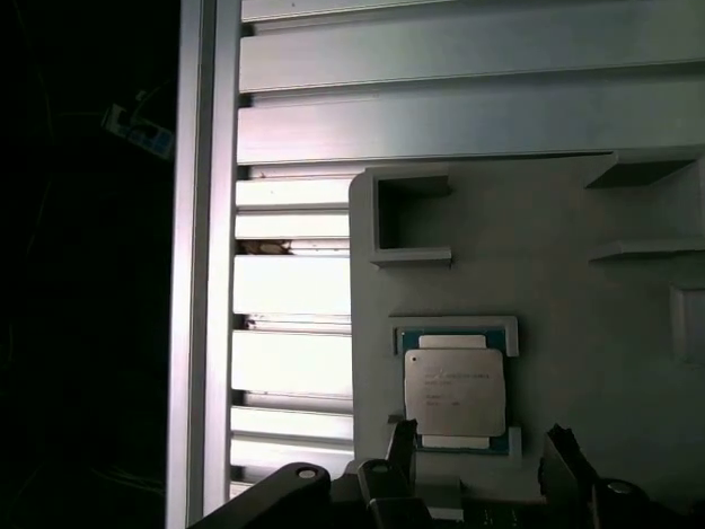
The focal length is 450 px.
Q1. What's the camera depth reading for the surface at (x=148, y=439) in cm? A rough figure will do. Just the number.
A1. 110

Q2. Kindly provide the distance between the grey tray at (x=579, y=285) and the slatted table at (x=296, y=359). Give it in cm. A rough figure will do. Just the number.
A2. 14

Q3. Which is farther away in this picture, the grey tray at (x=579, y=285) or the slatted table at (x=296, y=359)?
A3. slatted table

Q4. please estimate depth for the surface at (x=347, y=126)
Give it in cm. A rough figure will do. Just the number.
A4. 23

